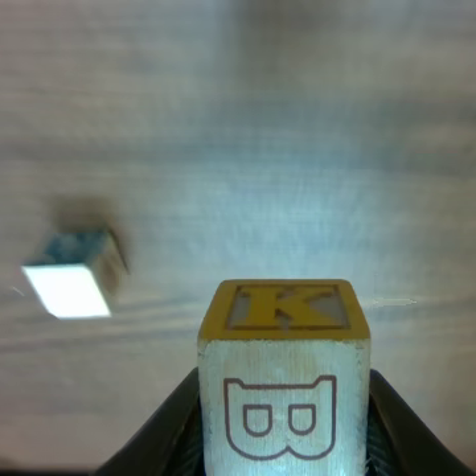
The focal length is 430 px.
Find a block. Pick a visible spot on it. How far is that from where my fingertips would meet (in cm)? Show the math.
Where the fingertips would meet: at (283, 393), depth ≈ 9.5 cm
Block: at (283, 341), depth ≈ 7.0 cm
Forward = object depth − fingertip depth = 7.0 − 9.5 = -2.5 cm
Right of the fingertips ≈ 0.0 cm
Down from the fingertips ≈ -1.8 cm
Distance = √(forward² + right² + down²) = √((-2.5)² + 0.0² + (-1.8)²) = 3.1 cm
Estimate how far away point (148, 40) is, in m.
0.156
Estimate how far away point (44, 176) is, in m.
0.191
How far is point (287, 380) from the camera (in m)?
0.071
